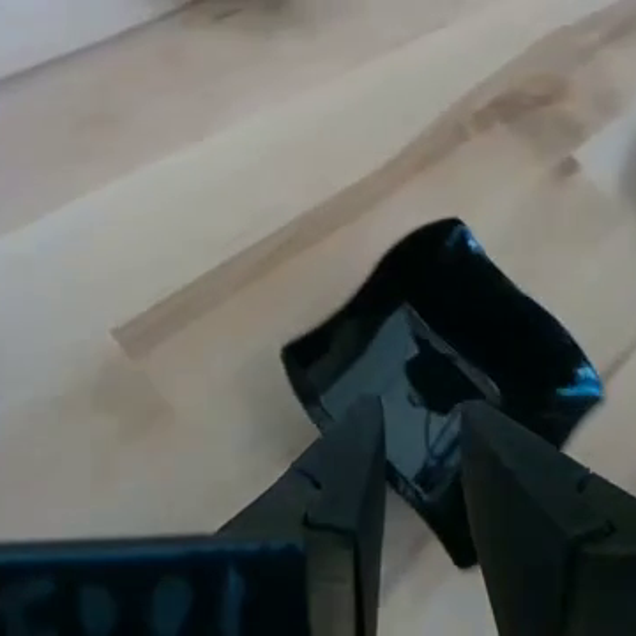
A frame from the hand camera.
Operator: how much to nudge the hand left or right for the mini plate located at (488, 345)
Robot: That's 3.0 centimeters to the right.
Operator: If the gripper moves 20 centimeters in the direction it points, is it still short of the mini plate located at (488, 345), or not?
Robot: no
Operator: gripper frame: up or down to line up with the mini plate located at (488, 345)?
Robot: Go down.
